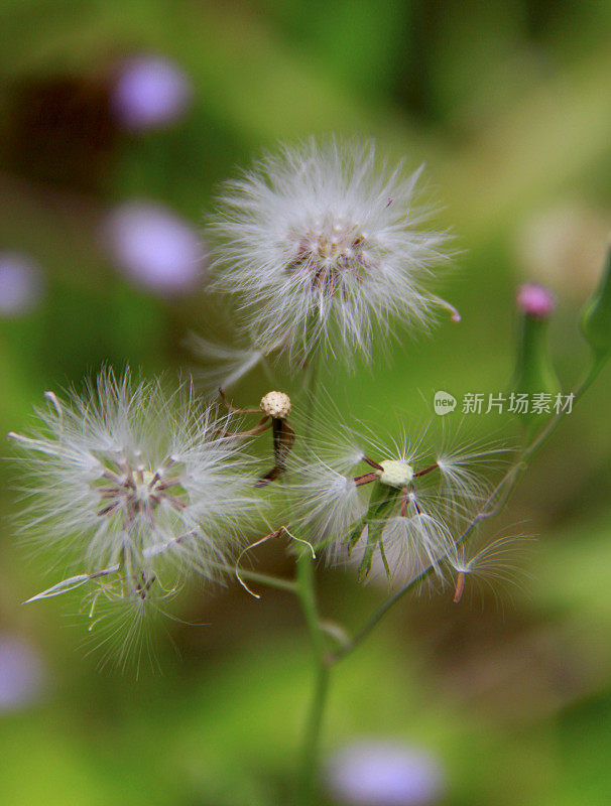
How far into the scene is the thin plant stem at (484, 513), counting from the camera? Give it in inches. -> 3.6
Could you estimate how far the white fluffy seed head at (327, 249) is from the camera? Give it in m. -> 0.098
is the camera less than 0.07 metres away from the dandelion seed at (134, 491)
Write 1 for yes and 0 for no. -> 0
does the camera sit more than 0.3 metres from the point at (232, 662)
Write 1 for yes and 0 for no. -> 0
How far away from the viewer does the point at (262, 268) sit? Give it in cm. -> 9.9
